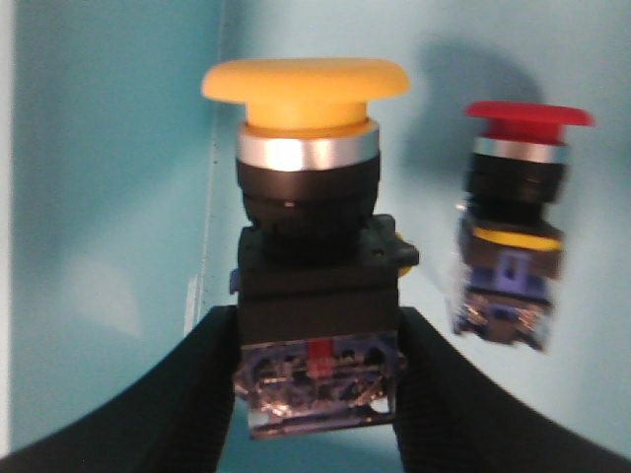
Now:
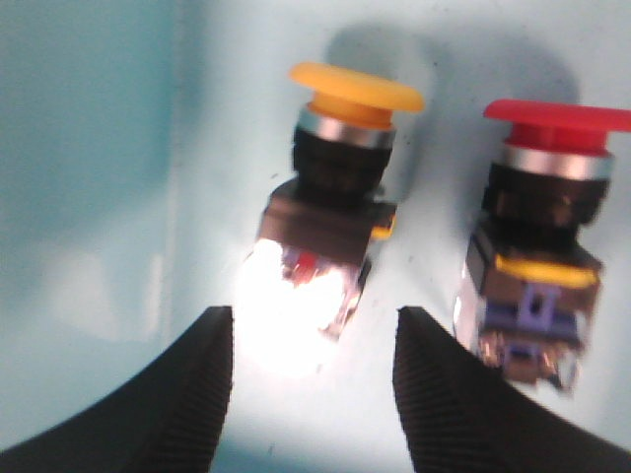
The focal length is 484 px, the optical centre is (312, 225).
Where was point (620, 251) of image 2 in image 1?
[589, 234]
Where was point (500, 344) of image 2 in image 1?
[483, 307]
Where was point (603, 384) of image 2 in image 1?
[582, 355]
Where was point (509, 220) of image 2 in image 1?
[486, 200]
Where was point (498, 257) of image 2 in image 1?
[477, 231]
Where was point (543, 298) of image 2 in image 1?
[516, 264]
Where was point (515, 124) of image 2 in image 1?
[488, 120]
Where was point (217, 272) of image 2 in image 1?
hidden
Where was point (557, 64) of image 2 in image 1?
[526, 75]
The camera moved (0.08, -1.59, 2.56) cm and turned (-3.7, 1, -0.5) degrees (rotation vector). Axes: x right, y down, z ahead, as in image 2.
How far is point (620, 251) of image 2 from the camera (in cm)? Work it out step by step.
Same point in image 1: (589, 234)
Lens distortion: small
Corrected for the turn = (589, 234) rotated by (3.7, -1, 0.5) degrees = (578, 205)
Disparity in y = 205 - 251 = -46 px
Pixels from centre = 205 - 225 = -20 px
Depth = (focal length * move down - pixels from centre * move ahead) / disparity = (484 * (-1.59) - (-20) * 2.56) / (-46) = (-769.56 - (-51.2)) / (-46) = -718.36 / (-46) = 15.6 cm
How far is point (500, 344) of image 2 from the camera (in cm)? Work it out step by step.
Same point in image 1: (483, 307)
Lens distortion: small
Corrected for the turn = (483, 307) rotated by (3.7, -1, 0.5) degrees = (472, 276)
Disparity in y = 276 - 344 = -68 px
Pixels from centre = 276 - 225 = 51 px
Depth = (focal length * move down - pixels from centre * move ahead) / disparity = (484 * (-1.59) - 51 * 2.56) / (-68) = (-769.56 - 130.56) / (-68) = -900.12 / (-68) = 13.2 cm
